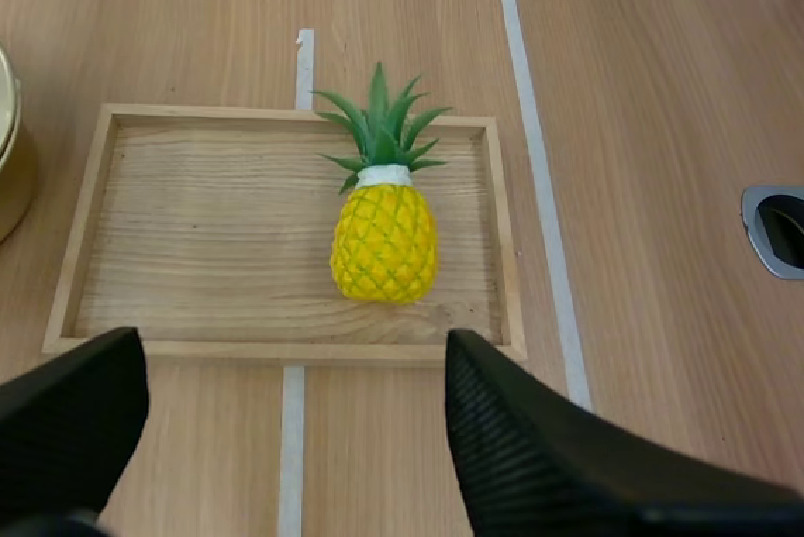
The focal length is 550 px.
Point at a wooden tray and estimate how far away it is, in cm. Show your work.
Position in the image: (207, 212)
Edge pixels: (284, 361), (293, 111)
Size in pixels = √((293 − 284)² + (361 − 111)²) = 250 px
Physical size ≈ 15.8 cm
Depth = focal length × physical size / size in pixels = 550 × 15.8 / 250 = 34.8 cm
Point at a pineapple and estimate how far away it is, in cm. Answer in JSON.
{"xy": [386, 234], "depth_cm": 28.2}
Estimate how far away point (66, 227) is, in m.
0.344
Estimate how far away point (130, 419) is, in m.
0.110
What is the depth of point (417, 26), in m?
0.429
